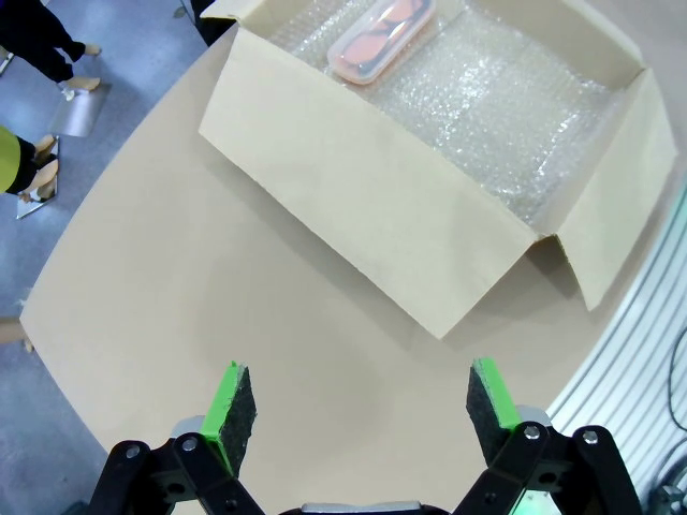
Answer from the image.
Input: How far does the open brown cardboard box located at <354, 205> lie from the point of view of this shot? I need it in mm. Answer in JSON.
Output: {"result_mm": 344}
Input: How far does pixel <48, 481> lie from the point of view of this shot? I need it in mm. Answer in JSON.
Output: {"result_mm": 1339}
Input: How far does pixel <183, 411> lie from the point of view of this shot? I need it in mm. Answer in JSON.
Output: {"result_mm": 400}
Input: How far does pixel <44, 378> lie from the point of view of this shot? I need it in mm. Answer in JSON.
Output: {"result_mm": 1404}
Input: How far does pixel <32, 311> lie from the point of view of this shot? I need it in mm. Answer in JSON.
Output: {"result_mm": 444}
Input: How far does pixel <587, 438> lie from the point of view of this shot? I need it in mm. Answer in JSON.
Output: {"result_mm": 82}
